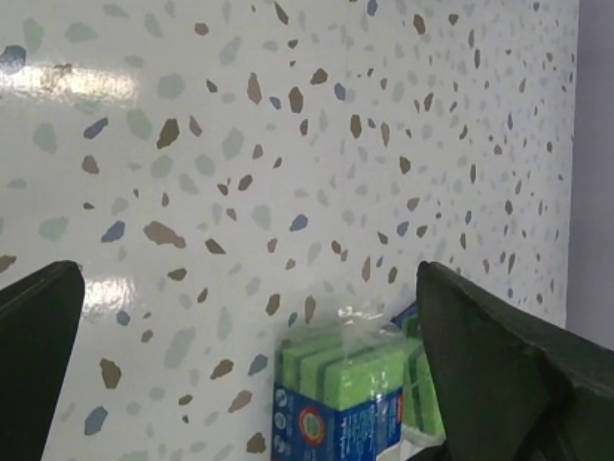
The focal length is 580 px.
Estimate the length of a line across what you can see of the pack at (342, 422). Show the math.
Actual span ≈ 9.1 cm
Edges: (273, 419), (402, 426)
Span in the image = sqrt((402 - 273)^2 + (426 - 419)^2) = 129 px
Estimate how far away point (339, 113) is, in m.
0.448
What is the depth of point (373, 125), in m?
0.481
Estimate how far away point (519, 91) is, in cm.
67.7
